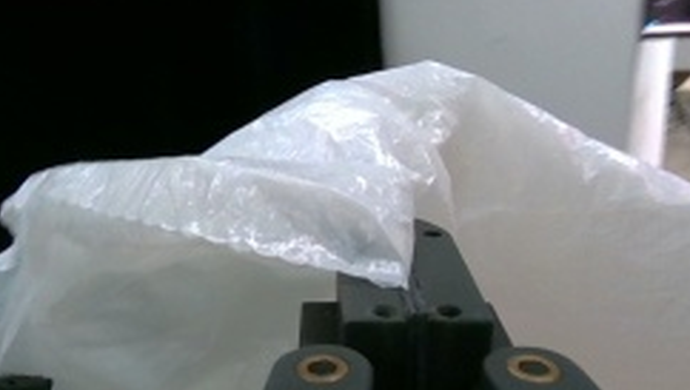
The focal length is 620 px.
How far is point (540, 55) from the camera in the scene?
1758 millimetres

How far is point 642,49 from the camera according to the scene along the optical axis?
169.0cm

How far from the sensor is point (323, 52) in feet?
5.181

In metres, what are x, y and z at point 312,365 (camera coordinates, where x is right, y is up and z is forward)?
(-0.004, -0.020, 0.072)

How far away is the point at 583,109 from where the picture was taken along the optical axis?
5.712ft

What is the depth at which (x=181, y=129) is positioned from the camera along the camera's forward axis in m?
1.547

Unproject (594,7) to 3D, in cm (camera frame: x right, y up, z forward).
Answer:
(65.1, 49.0, 166.0)

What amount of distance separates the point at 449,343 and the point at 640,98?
6.183 feet

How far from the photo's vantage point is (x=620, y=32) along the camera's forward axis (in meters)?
1.652

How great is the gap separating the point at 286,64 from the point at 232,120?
0.671 feet

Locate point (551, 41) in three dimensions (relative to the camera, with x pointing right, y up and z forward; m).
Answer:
(0.564, 0.419, 1.731)

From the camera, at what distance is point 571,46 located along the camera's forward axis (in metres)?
1.712

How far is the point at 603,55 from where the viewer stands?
5.526 ft

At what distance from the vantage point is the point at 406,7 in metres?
1.919
